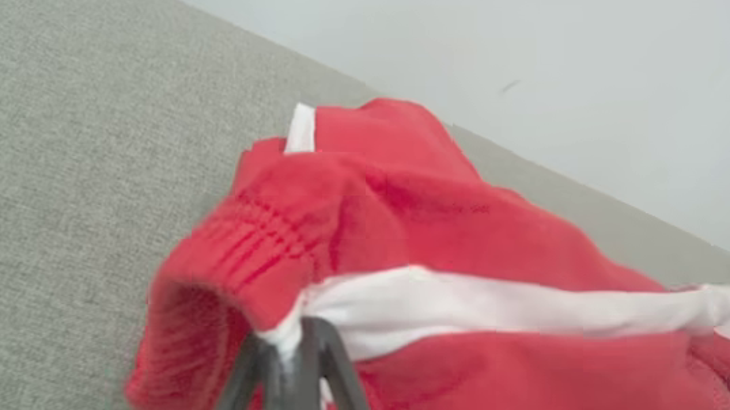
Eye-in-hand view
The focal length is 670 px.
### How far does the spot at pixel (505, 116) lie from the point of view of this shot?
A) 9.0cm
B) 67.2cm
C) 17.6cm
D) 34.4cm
B

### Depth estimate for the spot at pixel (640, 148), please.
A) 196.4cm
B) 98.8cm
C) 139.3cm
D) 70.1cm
D

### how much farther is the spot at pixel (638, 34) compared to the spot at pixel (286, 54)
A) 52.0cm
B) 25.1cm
B

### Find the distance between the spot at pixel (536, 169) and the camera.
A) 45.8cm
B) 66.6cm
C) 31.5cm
A

